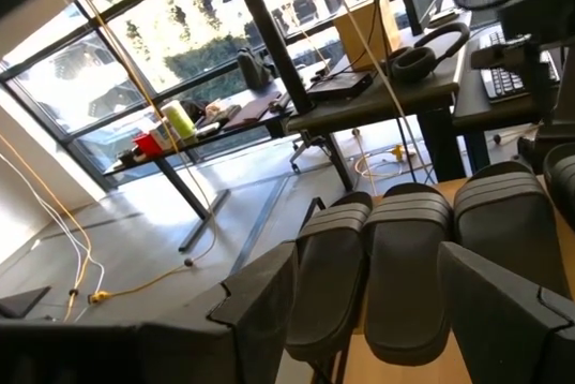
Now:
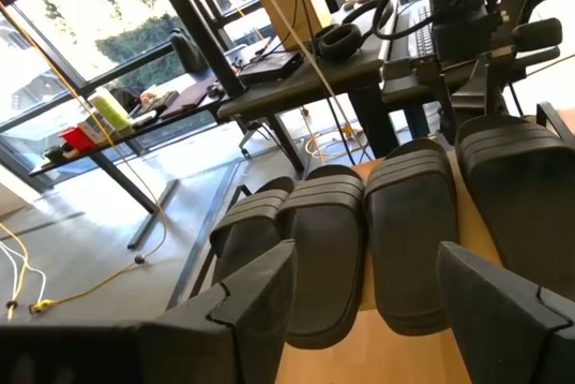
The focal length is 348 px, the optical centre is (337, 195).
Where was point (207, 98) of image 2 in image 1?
[268, 113]
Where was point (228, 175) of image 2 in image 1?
[277, 188]
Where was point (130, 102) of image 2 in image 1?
[195, 114]
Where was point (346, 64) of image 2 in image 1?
[417, 87]
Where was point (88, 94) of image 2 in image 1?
[160, 105]
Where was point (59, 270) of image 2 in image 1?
[116, 265]
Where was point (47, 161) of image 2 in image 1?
[119, 163]
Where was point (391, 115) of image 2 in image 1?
[458, 138]
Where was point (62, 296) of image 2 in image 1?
[117, 290]
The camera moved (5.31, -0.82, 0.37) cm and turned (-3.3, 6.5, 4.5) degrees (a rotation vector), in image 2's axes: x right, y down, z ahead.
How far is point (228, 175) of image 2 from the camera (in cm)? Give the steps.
Same point in image 1: (277, 188)
Lens distortion: small
With the camera's turn undone = (277, 188) rotated by (3.3, -6.5, -4.5) degrees = (234, 174)
Parallax in x = 234 - 228 = 6 px, too small to triangulate
Depth by eye ≈ 284.2 cm
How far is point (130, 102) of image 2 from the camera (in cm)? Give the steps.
Same point in image 1: (195, 114)
Lens distortion: small
With the camera's turn undone = (195, 114) rotated by (3.3, -6.5, -4.5) degrees = (137, 101)
Parallax in x = 137 - 130 = 7 px, too small to triangulate
Depth by eye ≈ 219.6 cm
